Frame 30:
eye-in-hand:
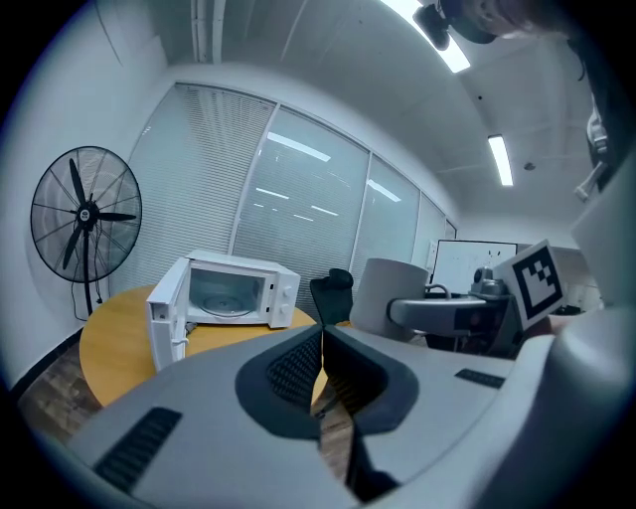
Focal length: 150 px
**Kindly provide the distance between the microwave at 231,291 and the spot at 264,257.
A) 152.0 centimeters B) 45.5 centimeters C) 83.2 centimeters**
B)

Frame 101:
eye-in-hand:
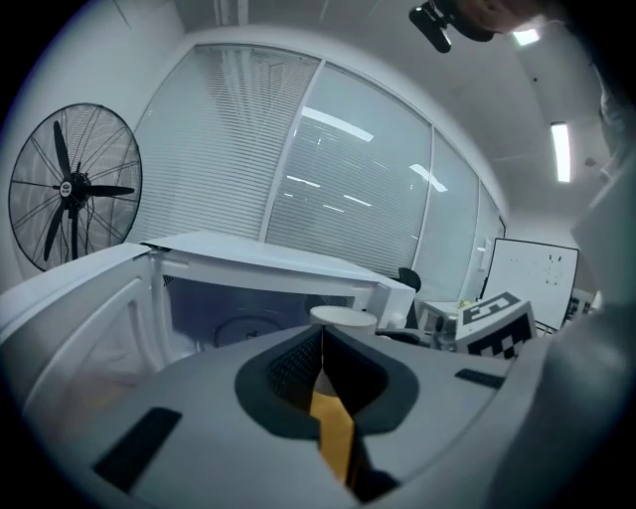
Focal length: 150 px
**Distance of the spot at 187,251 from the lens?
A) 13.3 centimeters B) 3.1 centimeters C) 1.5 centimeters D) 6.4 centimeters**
A)

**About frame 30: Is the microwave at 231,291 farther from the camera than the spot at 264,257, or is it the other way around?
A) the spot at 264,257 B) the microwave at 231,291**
A)

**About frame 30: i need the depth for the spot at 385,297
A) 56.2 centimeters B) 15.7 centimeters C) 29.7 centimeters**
B)

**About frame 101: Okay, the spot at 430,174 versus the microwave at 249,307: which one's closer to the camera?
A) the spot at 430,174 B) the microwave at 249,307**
B)

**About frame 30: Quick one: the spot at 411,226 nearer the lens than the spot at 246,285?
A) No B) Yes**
A)

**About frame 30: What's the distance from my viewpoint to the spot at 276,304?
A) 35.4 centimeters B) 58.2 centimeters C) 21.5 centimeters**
B)

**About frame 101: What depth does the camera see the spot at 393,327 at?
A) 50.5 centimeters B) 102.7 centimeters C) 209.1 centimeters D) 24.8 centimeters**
D)

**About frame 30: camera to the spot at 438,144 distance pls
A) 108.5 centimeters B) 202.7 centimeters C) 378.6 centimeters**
B)

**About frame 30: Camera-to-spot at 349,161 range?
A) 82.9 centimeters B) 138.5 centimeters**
B)

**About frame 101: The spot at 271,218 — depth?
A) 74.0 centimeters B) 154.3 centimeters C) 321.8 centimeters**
A)

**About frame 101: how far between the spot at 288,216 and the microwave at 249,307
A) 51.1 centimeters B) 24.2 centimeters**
A)

